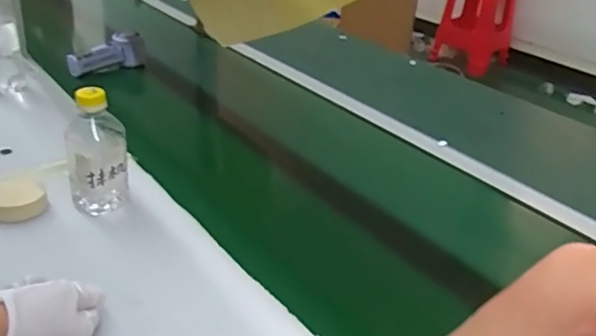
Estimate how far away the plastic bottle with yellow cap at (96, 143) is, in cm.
66.6
